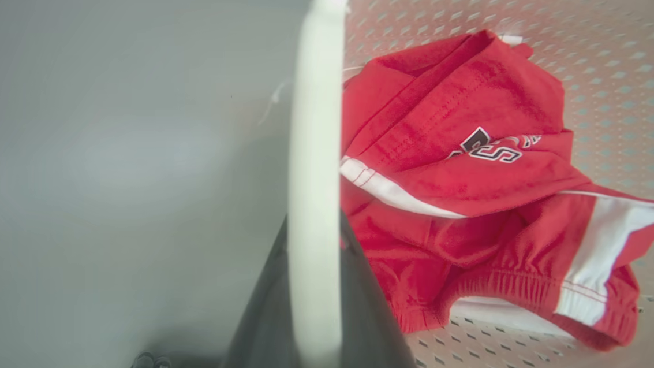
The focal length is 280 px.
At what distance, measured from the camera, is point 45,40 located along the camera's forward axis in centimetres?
29.2

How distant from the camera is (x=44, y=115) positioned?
0.968 ft

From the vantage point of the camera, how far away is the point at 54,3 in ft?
0.951

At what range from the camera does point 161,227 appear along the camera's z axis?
323 mm

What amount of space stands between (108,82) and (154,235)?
180 millimetres

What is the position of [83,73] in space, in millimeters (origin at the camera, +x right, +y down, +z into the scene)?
(-269, -123, 300)

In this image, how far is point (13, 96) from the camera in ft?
0.939

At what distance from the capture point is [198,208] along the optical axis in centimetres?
32.8

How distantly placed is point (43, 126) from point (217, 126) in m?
0.192

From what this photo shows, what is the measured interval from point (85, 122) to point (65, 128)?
0.023 metres

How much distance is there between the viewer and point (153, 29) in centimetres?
30.7

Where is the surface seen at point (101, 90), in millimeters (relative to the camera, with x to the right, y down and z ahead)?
(-250, -104, 304)

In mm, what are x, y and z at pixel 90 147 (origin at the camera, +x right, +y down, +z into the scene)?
(-267, -42, 307)

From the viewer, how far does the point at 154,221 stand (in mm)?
321

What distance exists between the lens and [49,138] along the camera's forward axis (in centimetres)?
29.8
